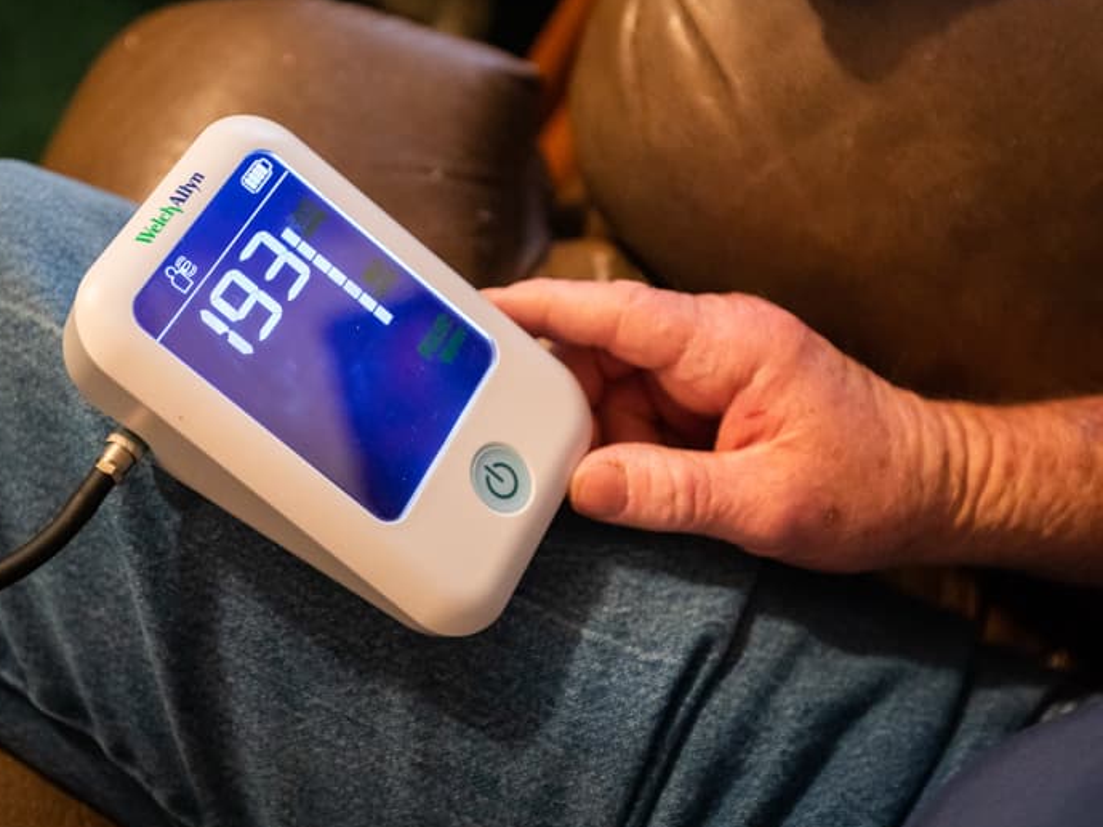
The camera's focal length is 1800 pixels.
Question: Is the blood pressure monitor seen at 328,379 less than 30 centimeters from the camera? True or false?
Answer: false

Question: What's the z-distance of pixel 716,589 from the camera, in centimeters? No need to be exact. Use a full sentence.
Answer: From the lens, pixel 716,589 is about 52 centimeters away.

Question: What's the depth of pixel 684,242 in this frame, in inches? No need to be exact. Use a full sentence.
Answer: The depth of pixel 684,242 is 23 inches.

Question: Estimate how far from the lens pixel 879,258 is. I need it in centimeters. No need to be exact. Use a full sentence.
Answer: Pixel 879,258 lies at roughly 55 centimeters from the camera.

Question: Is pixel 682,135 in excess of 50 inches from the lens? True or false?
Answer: false

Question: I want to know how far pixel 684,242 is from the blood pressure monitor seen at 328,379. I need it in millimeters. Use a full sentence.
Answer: Between pixel 684,242 and the blood pressure monitor seen at 328,379, the distance is 151 millimeters.

